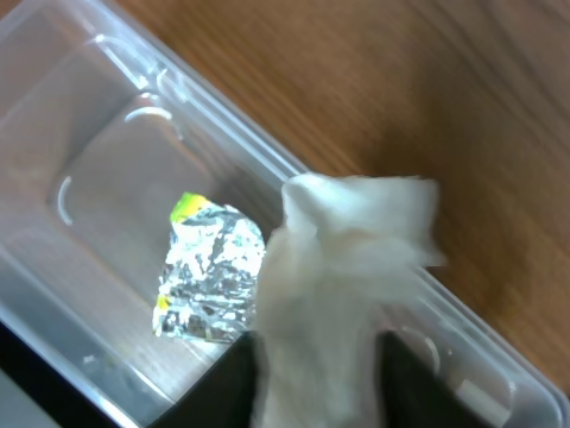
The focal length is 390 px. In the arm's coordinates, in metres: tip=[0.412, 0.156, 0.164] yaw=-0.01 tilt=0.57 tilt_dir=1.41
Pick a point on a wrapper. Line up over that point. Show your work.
Wrapper: pixel (204, 310)
Where the gripper would land: (287, 290)
Offset right in the picture: about -0.047 m
Offset up in the picture: about -0.006 m
Picture right, in the arm's axes = (cos(yaw), sin(yaw)) = (cos(-0.01), sin(-0.01)) = (1.000, -0.010)
Picture up, in the arm's axes = (-sin(yaw), cos(yaw)) = (0.010, 1.000)
Move = offset right * picture right + offset up * picture up = -0.047 * (1.000, -0.010) + (-0.006) * (0.010, 1.000) = (-0.047, -0.006) m
Target = tip + move = (0.412, 0.156) + (-0.047, -0.006) = (0.365, 0.150) m
Length of the move = sqrt((-0.047)^2 + (-0.006)^2) = 0.047 m
Already lined up (within 0.02 m)? 0.047 >= 0.02, so no
